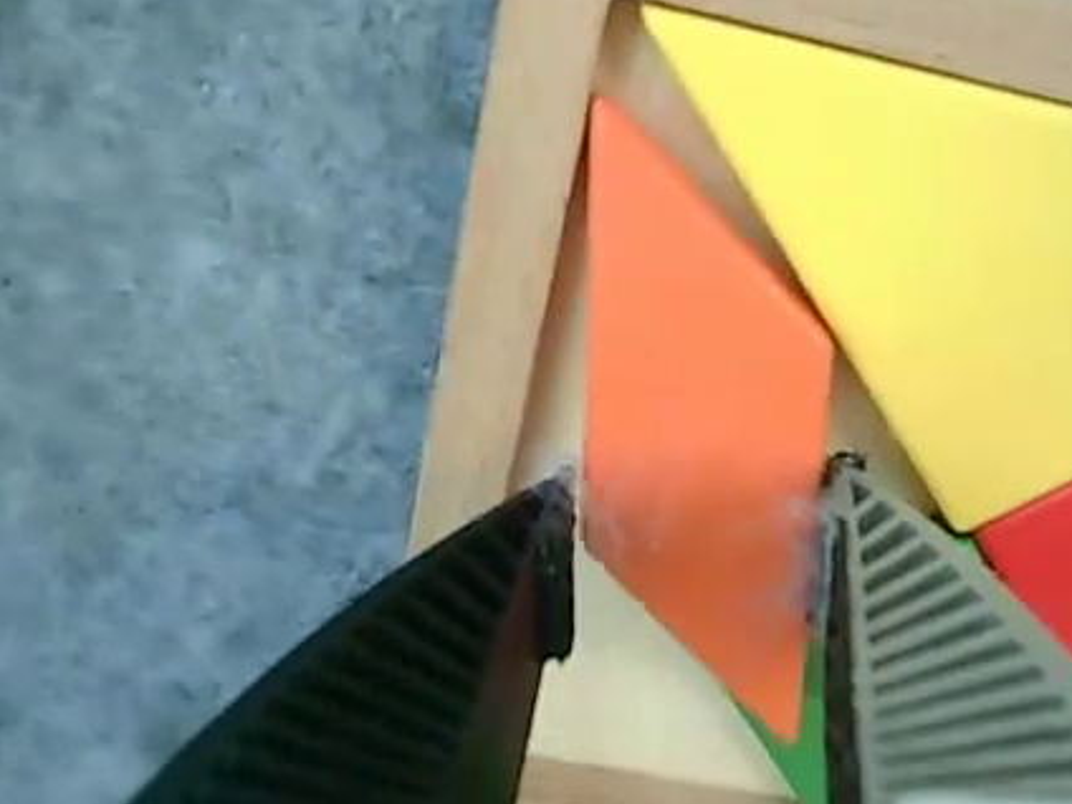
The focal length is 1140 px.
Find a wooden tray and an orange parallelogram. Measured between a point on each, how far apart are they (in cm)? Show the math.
Wooden tray: at (499, 216), depth: about 11.4 cm
Orange parallelogram: at (709, 370), depth: about 11.9 cm
Offset in the image plane: about 2.6 cm
Depth offset = 11.9 - 11.4 = 0.5 cm
Straight-line distance = sqrt(offset in the image plane^2 + depth offset^2) = sqrt(2.6^2 + 0.5^2) = 2.6 cm
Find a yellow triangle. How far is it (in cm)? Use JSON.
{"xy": [1053, 292], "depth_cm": 11.7}
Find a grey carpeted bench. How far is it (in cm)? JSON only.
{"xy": [115, 170], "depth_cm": 12.2}
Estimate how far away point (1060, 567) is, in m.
0.132
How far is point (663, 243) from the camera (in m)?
0.116
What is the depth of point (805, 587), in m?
0.125
